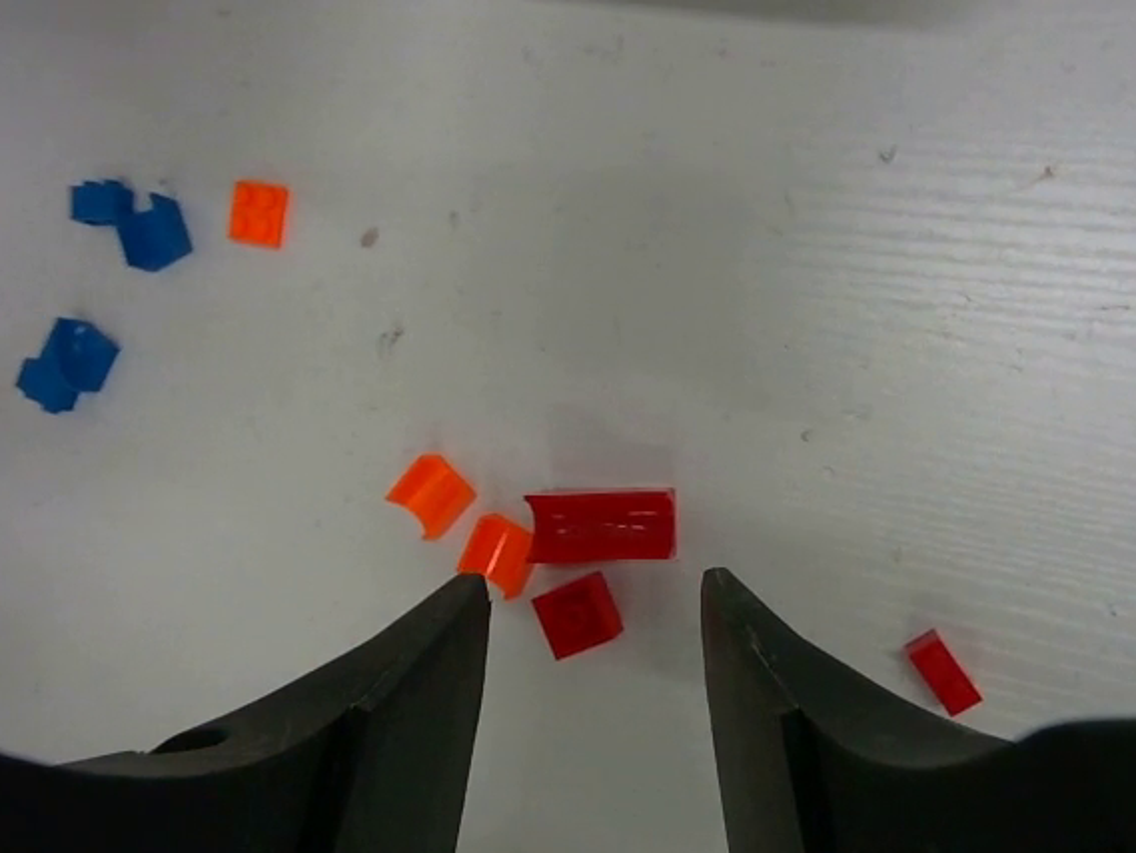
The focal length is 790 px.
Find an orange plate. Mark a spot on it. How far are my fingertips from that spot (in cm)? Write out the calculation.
Where the fingertips would meet: at (593, 587), depth ≈ 14.9 cm
Orange plate: at (260, 214), depth ≈ 21.4 cm
Ahead = object depth - fingertip depth = 21.4 - 14.9 = 6.5 cm
Right of the fingertips ≈ -9.3 cm
Down from the fingertips ≈ -9.3 cm
Distance = sqrt(ahead^2 + right^2 + down^2) = sqrt(6.5^2 + (-9.3)^2 + (-9.3)^2) = 14.7 cm
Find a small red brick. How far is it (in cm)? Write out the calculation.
Position in the image: (579, 612)
Opposite edges: (543, 631), (613, 601)
Span in pixels = sqrt((613 - 543)^2 + (631 - 601)^2) = 76 px
Physical span ≈ 1.9 cm
Distance = focal length * physical span / span in pixels = 790 * 1.9 / 76 = 19.8 cm
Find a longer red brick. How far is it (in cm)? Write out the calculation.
Position in the image: (599, 524)
Opposite edges: (533, 529), (674, 523)
Span in pixels = sqrt((674 - 533)^2 + (529 - 523)^2) = 141 px
Physical span ≈ 3.3 cm
Distance = focal length * physical span / span in pixels = 790 * 3.3 / 141 = 18.5 cm
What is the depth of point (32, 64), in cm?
23.3
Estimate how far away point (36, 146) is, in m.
0.235
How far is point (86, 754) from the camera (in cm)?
24.7
